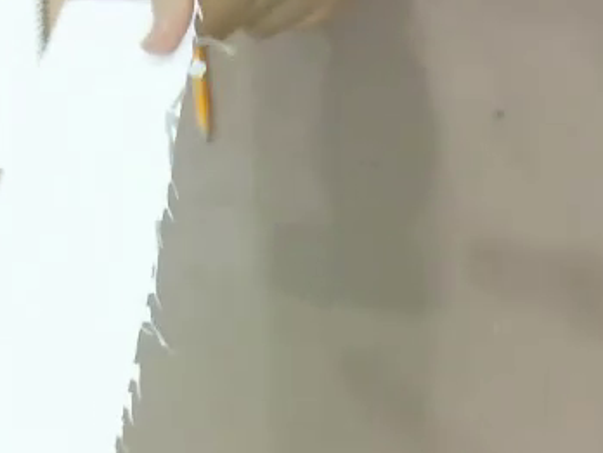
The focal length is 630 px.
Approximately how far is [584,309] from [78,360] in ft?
0.776

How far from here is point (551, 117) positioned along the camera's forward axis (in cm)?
29.3

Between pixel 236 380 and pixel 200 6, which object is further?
pixel 236 380

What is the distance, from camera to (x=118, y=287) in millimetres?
224

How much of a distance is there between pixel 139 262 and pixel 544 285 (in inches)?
7.93

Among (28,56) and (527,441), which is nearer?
(527,441)

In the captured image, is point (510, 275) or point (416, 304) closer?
point (510, 275)

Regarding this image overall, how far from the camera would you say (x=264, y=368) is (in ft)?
1.446

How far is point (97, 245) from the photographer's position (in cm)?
23.2

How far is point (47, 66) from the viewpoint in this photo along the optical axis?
273mm

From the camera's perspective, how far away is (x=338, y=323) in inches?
15.48

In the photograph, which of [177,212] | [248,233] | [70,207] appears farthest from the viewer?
[177,212]

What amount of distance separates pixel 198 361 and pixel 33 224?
0.266 metres

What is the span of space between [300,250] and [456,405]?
0.453ft

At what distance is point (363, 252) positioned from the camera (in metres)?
0.374

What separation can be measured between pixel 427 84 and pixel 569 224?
0.106 m

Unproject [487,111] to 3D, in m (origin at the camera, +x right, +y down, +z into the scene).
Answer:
(0.097, -0.060, 0.315)

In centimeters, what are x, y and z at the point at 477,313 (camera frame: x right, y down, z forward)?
(9.6, 4.5, 33.2)

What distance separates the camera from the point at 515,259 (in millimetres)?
315

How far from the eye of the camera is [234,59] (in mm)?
420

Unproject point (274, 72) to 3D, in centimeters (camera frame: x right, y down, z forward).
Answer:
(-1.6, -10.0, 39.9)

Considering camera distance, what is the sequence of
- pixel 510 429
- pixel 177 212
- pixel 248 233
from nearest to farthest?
1. pixel 510 429
2. pixel 248 233
3. pixel 177 212

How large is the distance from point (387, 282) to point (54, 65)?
0.218m
